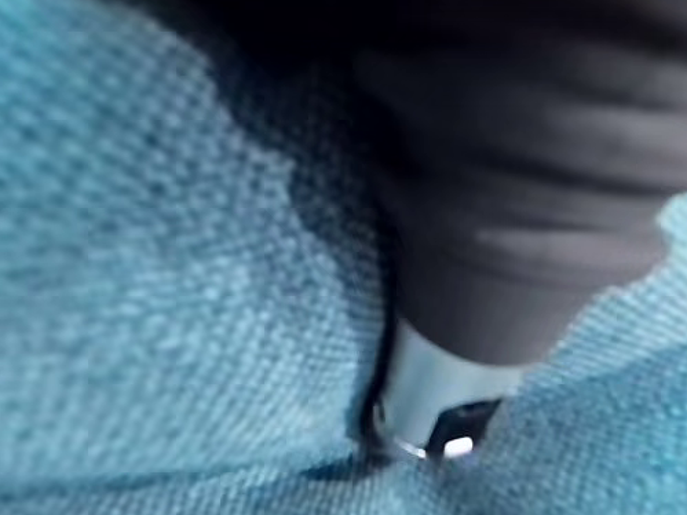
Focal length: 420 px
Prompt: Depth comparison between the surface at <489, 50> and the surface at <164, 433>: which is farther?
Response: Probably the surface at <164, 433>.

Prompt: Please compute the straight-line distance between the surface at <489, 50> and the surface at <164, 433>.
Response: Looks like 79 millimeters.

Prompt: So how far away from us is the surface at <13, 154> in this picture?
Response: Approximately 62 millimeters.

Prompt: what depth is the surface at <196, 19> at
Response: Close to 65 millimeters.

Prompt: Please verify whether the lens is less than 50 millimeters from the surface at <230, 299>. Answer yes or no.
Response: No.

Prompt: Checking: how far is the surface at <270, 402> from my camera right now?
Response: 78 millimeters.

